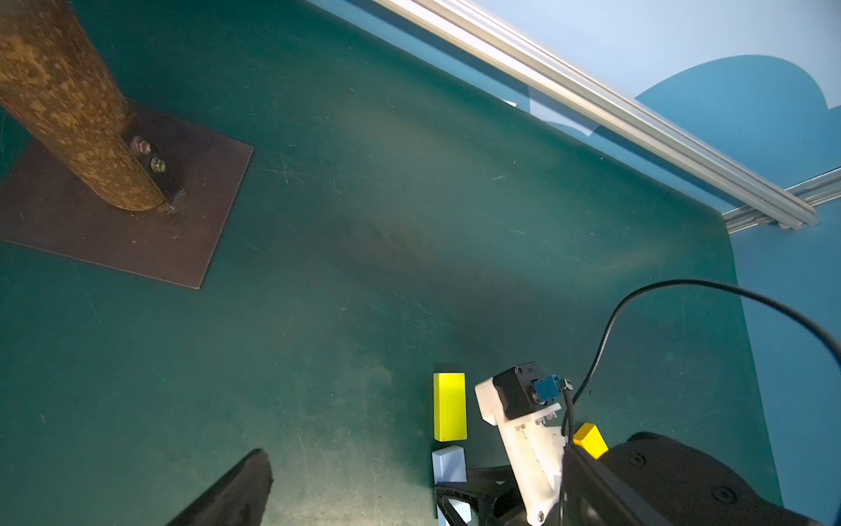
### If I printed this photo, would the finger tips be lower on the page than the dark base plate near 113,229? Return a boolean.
true

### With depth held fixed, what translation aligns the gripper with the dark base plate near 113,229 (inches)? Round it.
9 in to the left, 1 in up

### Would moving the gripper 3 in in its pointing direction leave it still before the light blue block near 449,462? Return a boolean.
true

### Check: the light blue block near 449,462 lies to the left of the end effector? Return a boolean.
false

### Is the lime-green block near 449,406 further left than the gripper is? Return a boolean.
false

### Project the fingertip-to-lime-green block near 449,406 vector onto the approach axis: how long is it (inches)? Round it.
roughly 5 in

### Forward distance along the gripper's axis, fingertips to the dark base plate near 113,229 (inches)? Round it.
roughly 6 in

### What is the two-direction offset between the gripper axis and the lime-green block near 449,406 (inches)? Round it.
1 in to the right, 6 in down

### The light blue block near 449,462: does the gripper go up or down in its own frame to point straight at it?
down

